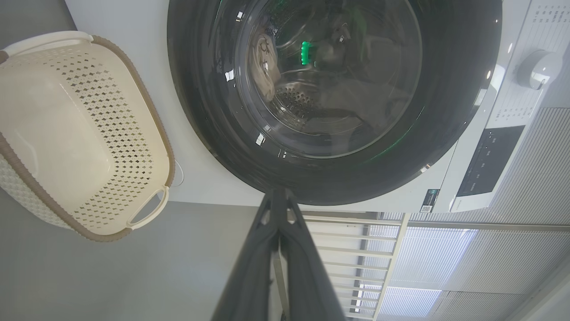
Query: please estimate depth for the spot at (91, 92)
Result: Roughly 39cm from the viewpoint.
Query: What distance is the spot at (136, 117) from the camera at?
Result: Somewhere near 42cm.
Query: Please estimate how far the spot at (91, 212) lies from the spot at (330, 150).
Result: approx 46cm
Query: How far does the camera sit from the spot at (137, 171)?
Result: It's roughly 46cm from the lens.
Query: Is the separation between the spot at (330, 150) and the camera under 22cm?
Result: No.
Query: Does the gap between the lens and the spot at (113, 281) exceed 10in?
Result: Yes.
